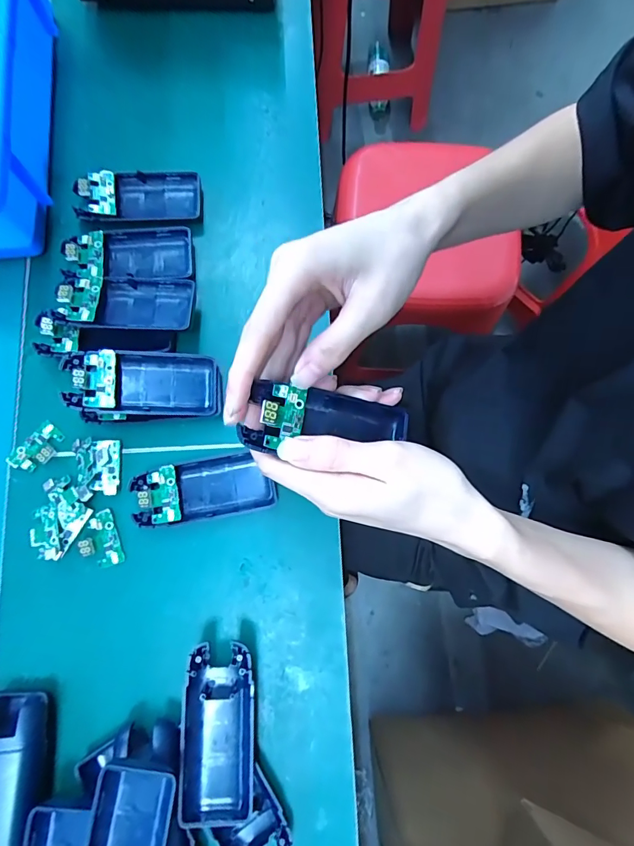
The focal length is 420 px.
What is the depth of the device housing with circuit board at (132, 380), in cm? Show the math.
Opposite edges: (61, 393), (222, 393)
Actual size: about 11.8 cm
Apparent size = 222 - 61 = 161 px
Distance = focal length * actual size / apparent size = 420 * 11.8 / 161 = 30.8 cm
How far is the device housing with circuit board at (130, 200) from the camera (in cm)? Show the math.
Opposite edges: (73, 193), (203, 196)
Actual size: about 10.8 cm
Apparent size = sqrt((203 - 73)^2 + (196 - 193)^2) = 130 px
Distance = focal length * actual size / apparent size = 420 * 10.8 / 130 = 34.9 cm
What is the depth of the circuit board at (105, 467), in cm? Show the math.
Opposite edges: (108, 439), (104, 495)
Actual size: about 4.2 cm
Apparent size = sqrt((108 - 104)^2 + (495 - 439)^2) = 56 px
Distance = focal length * actual size / apparent size = 420 * 4.2 / 56 = 31.5 cm
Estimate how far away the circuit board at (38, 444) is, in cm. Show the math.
Opposite edges: (10, 468), (57, 427)
Actual size: about 4.7 cm
Apparent size = sqrt((57 - 10)^2 + (468 - 427)^2) = 62 px
Distance = focal length * actual size / apparent size = 420 * 4.7 / 62 = 31.8 cm
